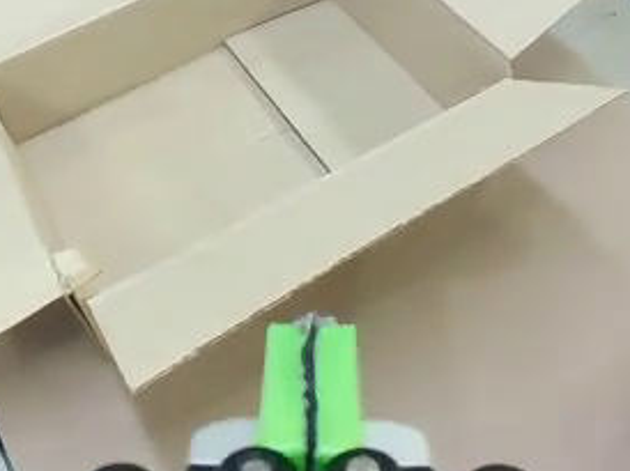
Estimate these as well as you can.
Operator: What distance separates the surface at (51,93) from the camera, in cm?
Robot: 68.5
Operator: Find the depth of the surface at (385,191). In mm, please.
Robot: 501
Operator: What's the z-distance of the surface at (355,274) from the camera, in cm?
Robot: 62.3
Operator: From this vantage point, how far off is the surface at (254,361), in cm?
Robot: 58.6
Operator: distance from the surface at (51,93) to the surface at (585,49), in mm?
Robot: 1624
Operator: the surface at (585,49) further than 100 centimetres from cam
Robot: yep
